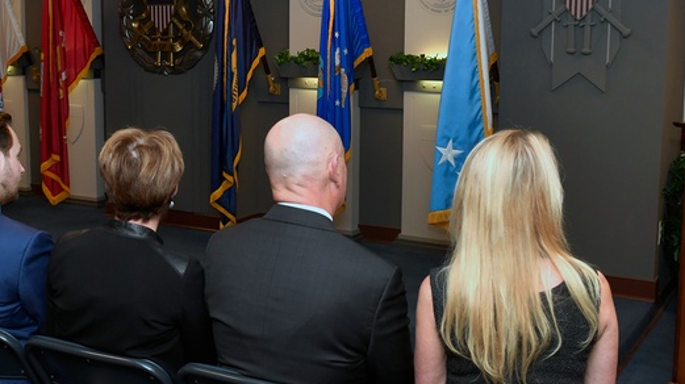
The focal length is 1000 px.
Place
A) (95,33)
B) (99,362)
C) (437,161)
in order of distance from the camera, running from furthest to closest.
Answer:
1. (95,33)
2. (437,161)
3. (99,362)

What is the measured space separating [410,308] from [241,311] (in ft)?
12.5

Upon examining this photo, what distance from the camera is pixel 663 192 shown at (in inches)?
236

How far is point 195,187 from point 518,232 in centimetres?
615

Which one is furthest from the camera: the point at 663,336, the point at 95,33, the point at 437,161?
the point at 95,33

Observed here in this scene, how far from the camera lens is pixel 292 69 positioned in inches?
294

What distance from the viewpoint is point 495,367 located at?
2205 mm

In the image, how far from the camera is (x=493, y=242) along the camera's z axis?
2.18 m

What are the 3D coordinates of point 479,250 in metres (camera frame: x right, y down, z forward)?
(0.30, 0.13, 2.19)

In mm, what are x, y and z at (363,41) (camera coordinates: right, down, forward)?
(143, -1043, 6949)

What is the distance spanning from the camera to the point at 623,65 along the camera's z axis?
5.87 metres

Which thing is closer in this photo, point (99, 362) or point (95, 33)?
point (99, 362)

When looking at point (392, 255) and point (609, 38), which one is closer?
point (609, 38)

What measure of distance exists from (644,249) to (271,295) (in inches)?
160

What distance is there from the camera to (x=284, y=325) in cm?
236

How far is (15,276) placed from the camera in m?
2.82

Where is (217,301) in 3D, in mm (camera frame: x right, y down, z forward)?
(-311, 273, 2473)

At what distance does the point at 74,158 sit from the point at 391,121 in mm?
3066

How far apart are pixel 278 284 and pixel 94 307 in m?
0.53

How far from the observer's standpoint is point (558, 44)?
602cm

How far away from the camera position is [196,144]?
319 inches

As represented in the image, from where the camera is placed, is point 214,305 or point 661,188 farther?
point 661,188

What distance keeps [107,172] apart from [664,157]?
4127 millimetres
